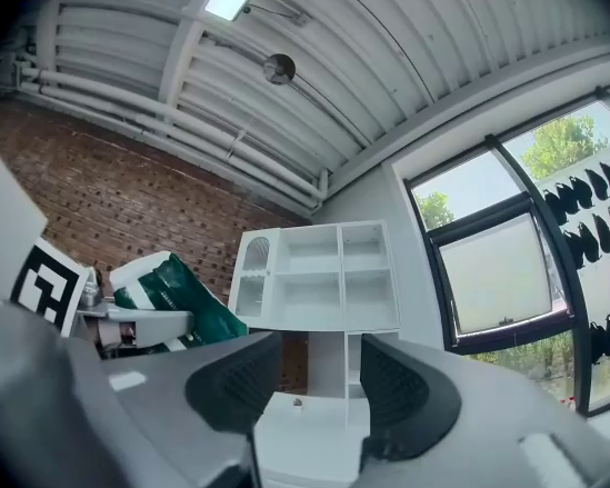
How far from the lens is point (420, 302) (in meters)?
0.82

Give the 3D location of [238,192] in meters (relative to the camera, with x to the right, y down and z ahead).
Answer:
(-0.676, -0.517, 1.623)

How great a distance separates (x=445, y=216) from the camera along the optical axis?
3.771 ft

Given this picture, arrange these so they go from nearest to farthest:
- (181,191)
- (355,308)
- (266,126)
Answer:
(355,308), (181,191), (266,126)

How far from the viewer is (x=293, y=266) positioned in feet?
4.22

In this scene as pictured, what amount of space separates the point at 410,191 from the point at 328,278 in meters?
1.16

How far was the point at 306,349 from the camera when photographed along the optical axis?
142.7 cm

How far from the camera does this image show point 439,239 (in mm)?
1058

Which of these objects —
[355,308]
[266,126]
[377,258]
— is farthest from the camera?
[266,126]

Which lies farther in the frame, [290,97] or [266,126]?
[266,126]

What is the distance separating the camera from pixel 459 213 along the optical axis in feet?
3.46

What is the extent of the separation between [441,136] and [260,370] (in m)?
1.74

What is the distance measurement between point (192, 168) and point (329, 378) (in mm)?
2241

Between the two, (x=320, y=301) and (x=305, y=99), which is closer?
(x=320, y=301)

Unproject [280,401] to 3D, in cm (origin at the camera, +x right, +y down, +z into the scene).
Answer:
(-16.9, 95.5, 78.4)

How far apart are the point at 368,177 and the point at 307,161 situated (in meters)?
0.70

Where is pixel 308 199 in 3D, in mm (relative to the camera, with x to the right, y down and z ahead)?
(33, -480, 1782)

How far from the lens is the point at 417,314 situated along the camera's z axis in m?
0.81

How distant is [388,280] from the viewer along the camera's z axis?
886 mm

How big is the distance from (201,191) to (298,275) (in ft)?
3.86

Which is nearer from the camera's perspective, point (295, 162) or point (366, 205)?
point (366, 205)

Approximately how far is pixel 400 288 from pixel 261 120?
181.4cm

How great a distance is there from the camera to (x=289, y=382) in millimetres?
1193
